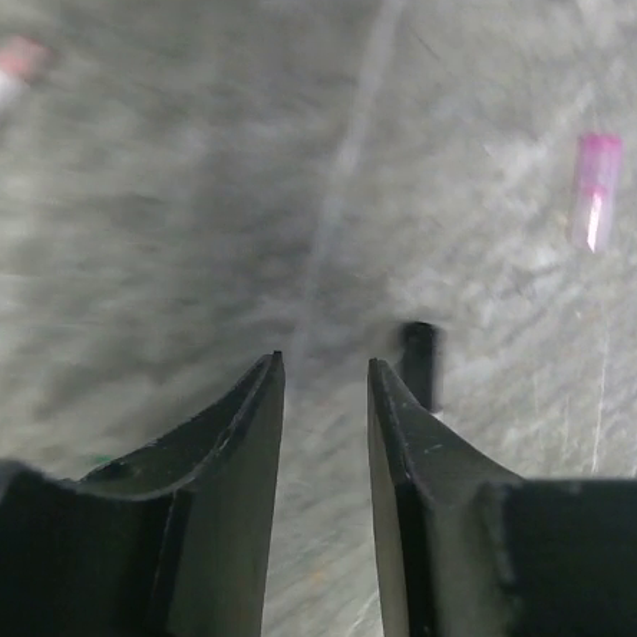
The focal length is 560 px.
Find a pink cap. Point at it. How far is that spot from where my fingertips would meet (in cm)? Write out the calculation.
Where the fingertips would meet: pixel (327, 370), depth: about 14.9 cm
Pink cap: pixel (596, 190), depth: about 20.2 cm
Ahead = object depth - fingertip depth = 20.2 - 14.9 = 5.3 cm
Right of the fingertips: about 9.5 cm
Down from the fingertips: about -5.9 cm
Total distance = sqrt(ahead^2 + right^2 + down^2) = sqrt(5.3^2 + 9.5^2 + (-5.9)^2) = 12.4 cm
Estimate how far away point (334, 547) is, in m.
0.20
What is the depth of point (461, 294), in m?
0.19
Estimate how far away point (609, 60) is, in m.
0.18
